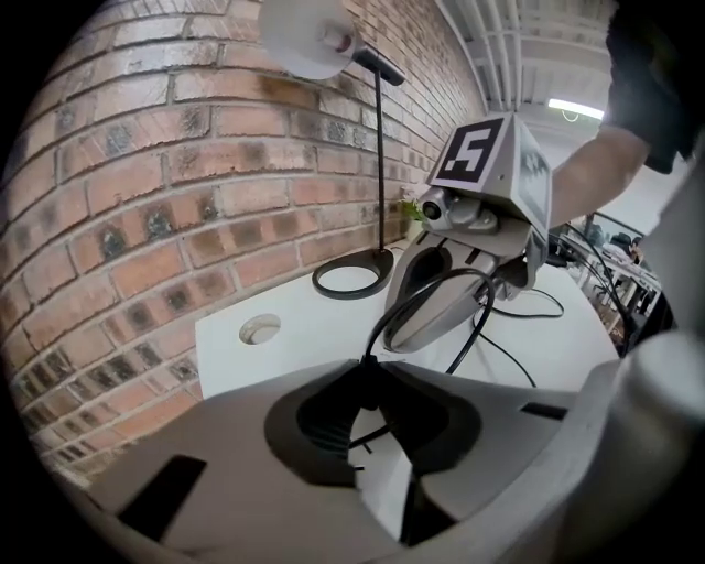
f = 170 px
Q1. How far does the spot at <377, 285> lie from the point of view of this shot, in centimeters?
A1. 27.3 centimeters from the camera.

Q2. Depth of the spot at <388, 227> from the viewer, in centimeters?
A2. The depth is 50.8 centimeters.

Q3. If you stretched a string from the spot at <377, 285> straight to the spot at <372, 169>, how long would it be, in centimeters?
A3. Close to 30.8 centimeters.

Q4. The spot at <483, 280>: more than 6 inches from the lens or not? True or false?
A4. False.

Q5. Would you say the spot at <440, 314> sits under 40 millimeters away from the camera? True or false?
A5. False.

